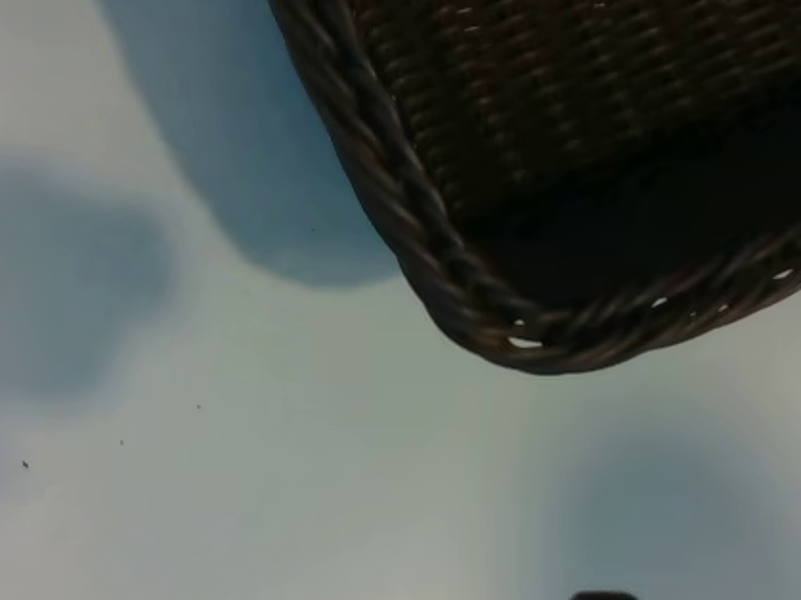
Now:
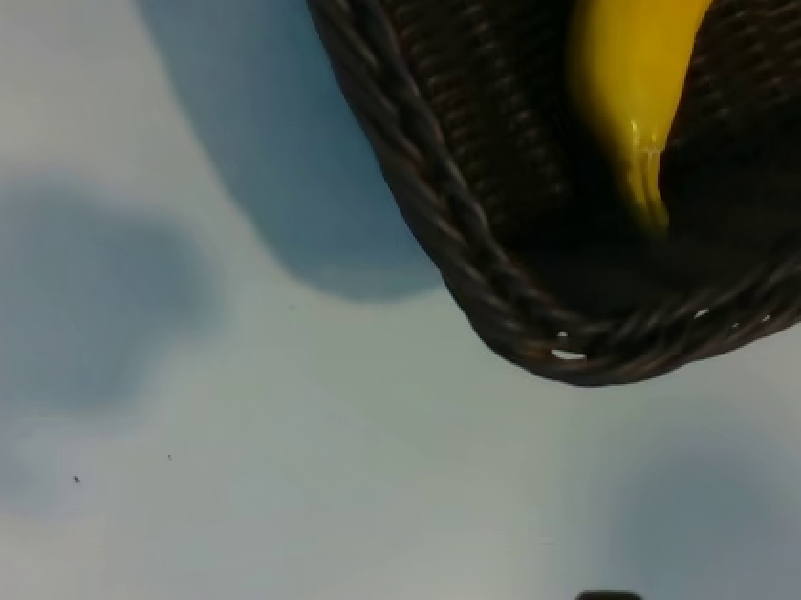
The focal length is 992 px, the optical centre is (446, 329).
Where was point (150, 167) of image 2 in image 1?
[102, 150]
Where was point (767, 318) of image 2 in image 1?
[724, 307]
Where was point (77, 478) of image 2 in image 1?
[27, 468]
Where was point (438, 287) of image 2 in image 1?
[396, 274]
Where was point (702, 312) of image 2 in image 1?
[660, 301]
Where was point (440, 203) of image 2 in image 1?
[397, 189]
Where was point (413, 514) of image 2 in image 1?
[372, 504]
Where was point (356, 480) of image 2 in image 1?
[314, 470]
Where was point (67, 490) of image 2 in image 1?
[17, 480]
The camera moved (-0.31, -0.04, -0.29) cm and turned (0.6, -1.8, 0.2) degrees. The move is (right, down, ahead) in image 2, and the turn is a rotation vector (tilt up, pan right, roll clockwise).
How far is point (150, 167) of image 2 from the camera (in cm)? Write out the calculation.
Match in image 1: (102, 150)
Lens distortion: small
Without the rotation = (102, 150) rotated by (-0.6, 1.8, -0.2) degrees = (137, 164)
Disparity in x = 137 − 150 = -13 px
Pixels from centre = 137 − 446 = -309 px
Depth = (focal length × move right − pixels from centre × move ahead) ÷ disparity = (992 × (-0.31) − (-309) × (-0.29)) ÷ (-13) = (-307.52 − 89.61) ÷ (-13) = -397.13 ÷ (-13) = 30.5 cm
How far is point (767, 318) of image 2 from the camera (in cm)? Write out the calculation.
Match in image 1: (724, 307)
Lens distortion: small
Without the rotation = (724, 307) rotated by (-0.6, 1.8, -0.2) degrees = (758, 316)
Disparity in x = 758 − 767 = -9 px, too small to triangulate
Depth ≈ 24.0 cm
